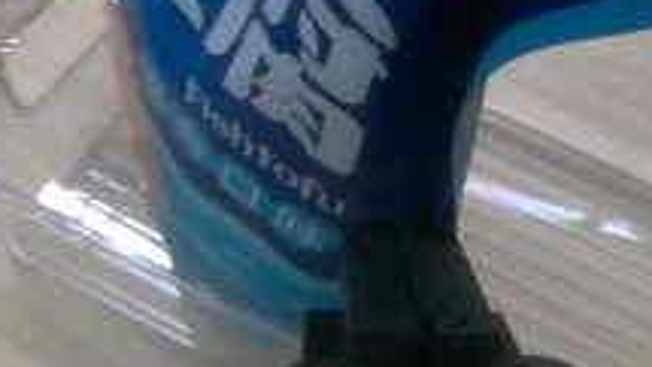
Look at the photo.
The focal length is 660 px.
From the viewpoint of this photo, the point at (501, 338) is three inches away.
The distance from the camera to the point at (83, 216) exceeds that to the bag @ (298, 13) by five inches.
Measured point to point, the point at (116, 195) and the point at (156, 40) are five inches apart.
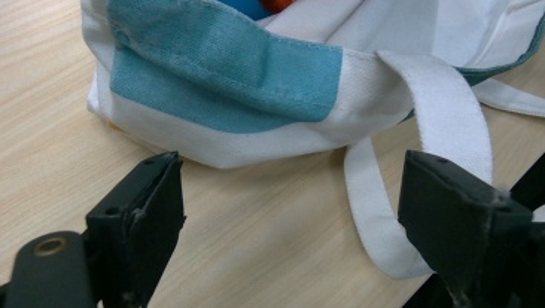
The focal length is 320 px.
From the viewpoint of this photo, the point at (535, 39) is nine inches away.
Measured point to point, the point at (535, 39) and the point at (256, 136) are nine inches apart.
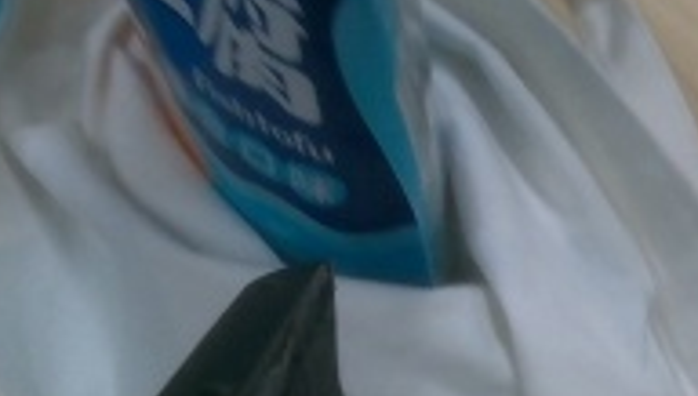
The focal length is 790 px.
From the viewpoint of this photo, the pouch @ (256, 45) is six inches away.
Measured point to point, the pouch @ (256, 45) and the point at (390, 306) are three inches apart.
